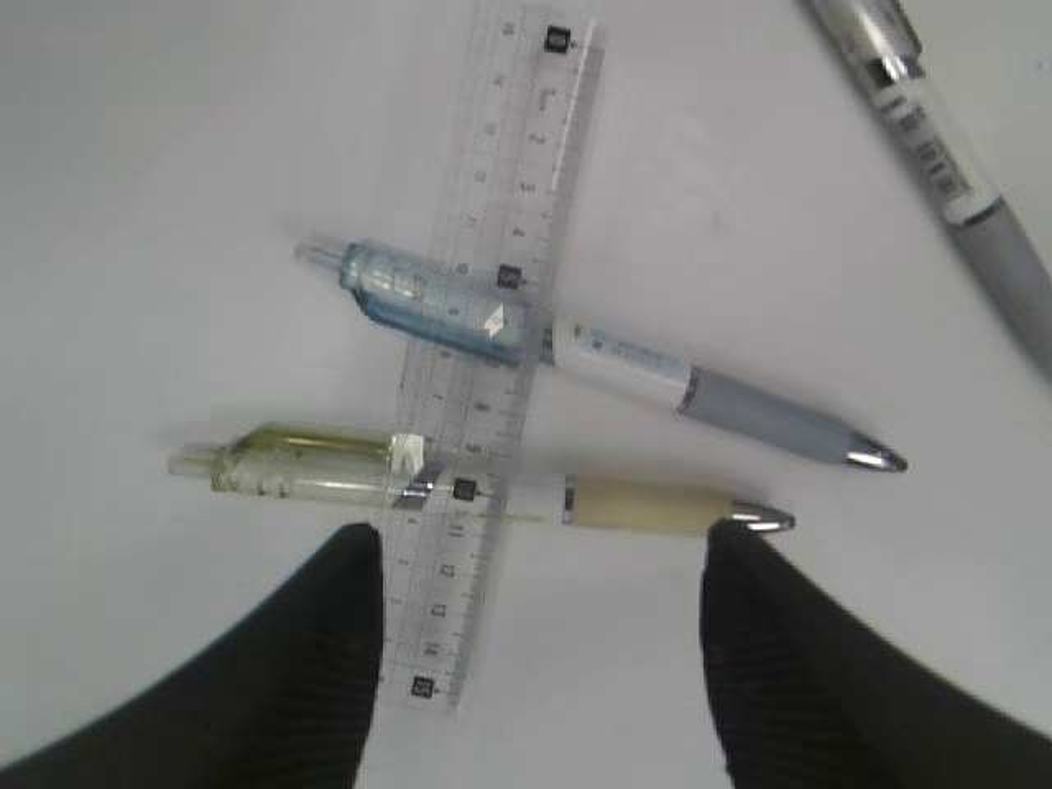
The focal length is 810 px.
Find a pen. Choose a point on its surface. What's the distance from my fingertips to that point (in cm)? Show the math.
Where the fingertips would meet: pixel (542, 579), depth ≈ 12.0 cm
Pen: pixel (439, 308), depth ≈ 18.4 cm
Ahead = object depth - fingertip depth = 18.4 - 12.0 = 6.4 cm
Right of the fingertips ≈ -2.2 cm
Down from the fingertips ≈ -4.5 cm
Straight-line distance = √(ahead² + right² + down²) = √(6.4² + (-2.2)² + (-4.5)²) = 8.1 cm
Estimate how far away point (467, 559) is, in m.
0.192
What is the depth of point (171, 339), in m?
0.192
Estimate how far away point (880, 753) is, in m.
0.065
